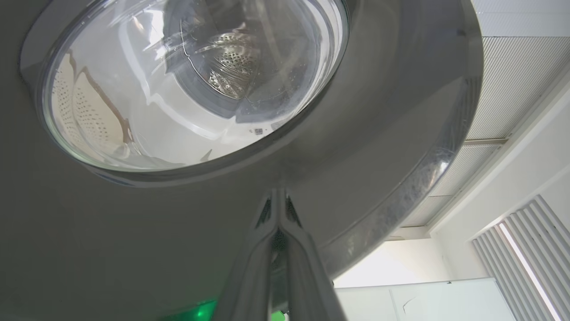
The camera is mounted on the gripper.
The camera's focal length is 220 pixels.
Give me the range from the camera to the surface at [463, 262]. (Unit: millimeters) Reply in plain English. Looking through the camera, the surface at [463, 262] is about 1842 millimeters away.
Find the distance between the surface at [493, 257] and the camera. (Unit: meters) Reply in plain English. The surface at [493, 257] appears at a camera distance of 1.599 meters.
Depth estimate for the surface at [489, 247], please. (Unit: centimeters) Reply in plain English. The depth of the surface at [489, 247] is 164.9 centimeters.
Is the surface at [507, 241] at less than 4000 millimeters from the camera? Yep.
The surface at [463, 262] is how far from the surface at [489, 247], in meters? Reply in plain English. Between the surface at [489, 247] and the surface at [463, 262], the distance is 0.289 meters.
